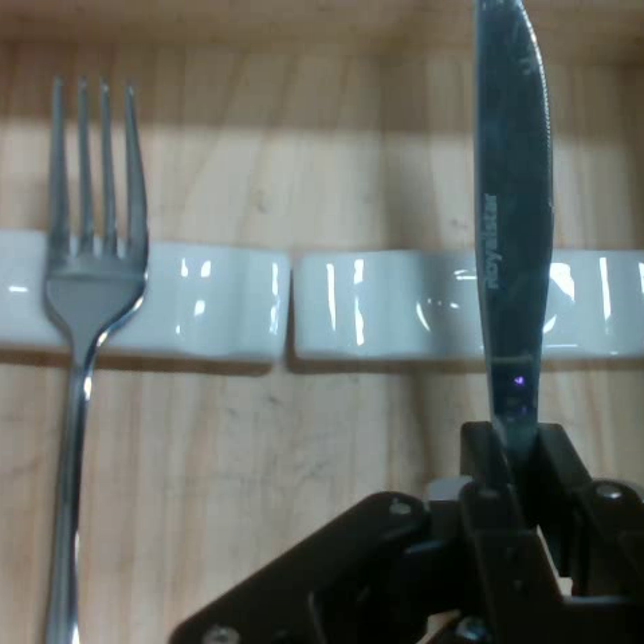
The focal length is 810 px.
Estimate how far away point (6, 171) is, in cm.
24.7
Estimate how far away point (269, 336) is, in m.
0.233
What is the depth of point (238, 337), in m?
0.232
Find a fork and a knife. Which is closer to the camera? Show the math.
Fork: at (93, 285), depth: about 22.6 cm
Knife: at (514, 126), depth: about 16.5 cm
Comparison: 16.5 < 22.6
Closer to the camera: knife
